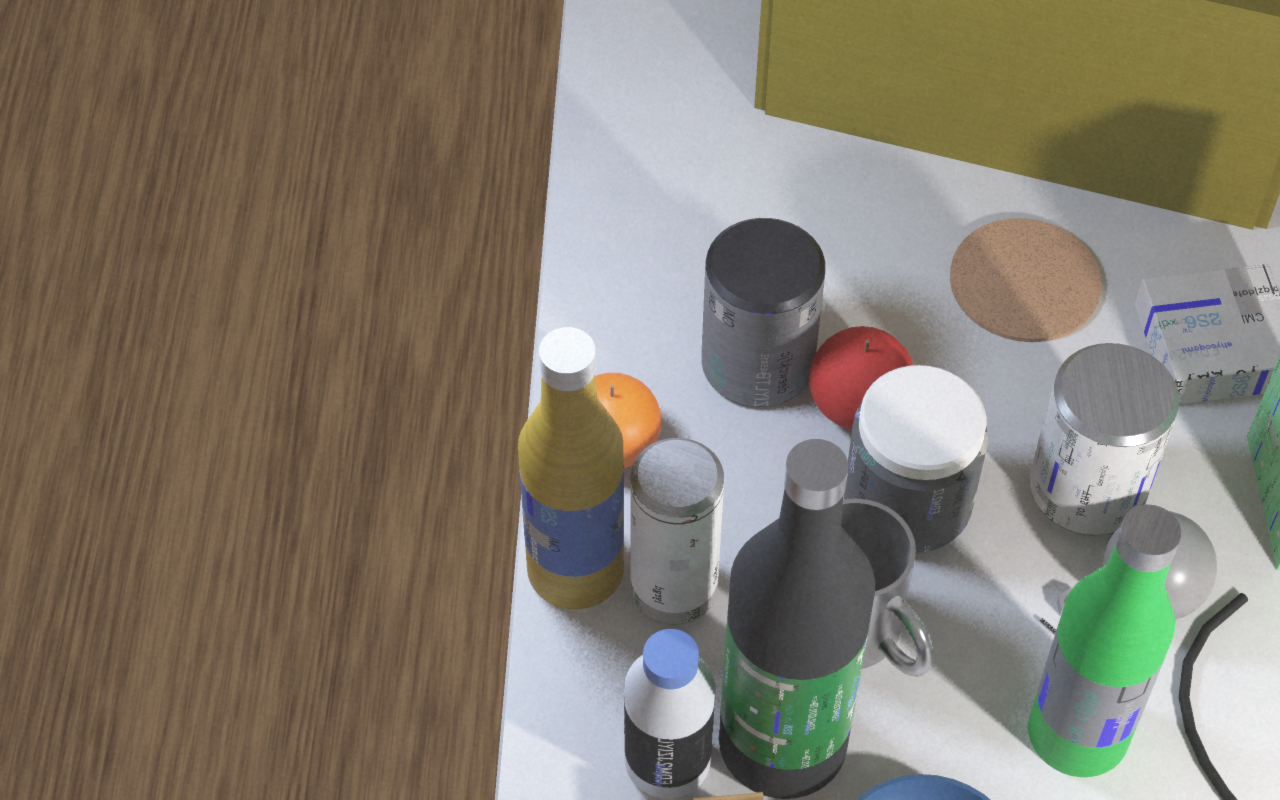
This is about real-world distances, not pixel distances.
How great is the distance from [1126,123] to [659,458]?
437 mm

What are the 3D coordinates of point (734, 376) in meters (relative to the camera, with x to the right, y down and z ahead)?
(0.060, -0.015, 1.476)

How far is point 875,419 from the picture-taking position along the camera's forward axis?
1379 mm

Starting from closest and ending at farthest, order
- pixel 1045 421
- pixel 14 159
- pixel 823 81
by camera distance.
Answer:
pixel 1045 421, pixel 823 81, pixel 14 159

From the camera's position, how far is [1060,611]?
1.414m

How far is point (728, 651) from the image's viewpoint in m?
1.260

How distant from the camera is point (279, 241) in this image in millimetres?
2548

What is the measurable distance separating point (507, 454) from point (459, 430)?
5.9cm

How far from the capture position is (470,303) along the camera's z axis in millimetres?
2502

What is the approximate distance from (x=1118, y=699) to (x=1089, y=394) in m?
0.195

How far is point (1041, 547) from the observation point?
144.5 centimetres

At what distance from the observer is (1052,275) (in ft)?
5.111

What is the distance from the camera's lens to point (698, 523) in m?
1.315

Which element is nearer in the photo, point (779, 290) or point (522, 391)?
point (779, 290)

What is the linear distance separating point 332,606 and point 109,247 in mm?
524

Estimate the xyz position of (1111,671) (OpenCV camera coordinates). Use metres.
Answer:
(0.253, 0.146, 1.249)
